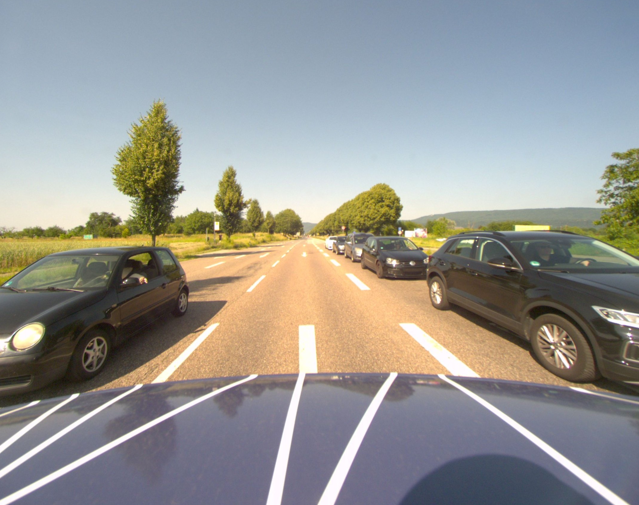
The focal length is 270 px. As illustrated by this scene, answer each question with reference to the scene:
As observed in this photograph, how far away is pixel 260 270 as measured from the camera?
42.8ft

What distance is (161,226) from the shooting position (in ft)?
60.6

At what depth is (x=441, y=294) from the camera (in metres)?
5.46

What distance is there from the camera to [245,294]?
7.73 m

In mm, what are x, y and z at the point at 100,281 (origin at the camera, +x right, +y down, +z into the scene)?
(-3654, 478, 4335)

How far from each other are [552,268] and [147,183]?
63.8 ft

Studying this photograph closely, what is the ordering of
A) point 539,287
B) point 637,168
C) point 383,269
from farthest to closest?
point 637,168 > point 383,269 > point 539,287

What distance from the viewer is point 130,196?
57.2 feet

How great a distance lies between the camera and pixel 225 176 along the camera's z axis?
37227 mm

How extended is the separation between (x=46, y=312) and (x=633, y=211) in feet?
118

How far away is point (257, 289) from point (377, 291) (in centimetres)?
364

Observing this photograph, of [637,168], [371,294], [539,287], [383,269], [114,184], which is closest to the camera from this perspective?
[539,287]

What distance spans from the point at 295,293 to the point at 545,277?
539cm

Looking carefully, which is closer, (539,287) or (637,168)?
(539,287)

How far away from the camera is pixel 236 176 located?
3796 cm

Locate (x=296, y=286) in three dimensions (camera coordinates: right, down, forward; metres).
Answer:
(-0.78, 1.09, 9.00)

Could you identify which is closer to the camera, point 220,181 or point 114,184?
point 114,184

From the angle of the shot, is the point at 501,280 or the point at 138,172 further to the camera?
the point at 138,172

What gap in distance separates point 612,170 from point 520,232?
29.8 ft

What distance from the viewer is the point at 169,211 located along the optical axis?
1837cm

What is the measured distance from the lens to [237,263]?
16.4 meters

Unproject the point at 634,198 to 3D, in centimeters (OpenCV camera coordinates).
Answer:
(2423, -427, 2236)

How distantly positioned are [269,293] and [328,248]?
64.8 ft
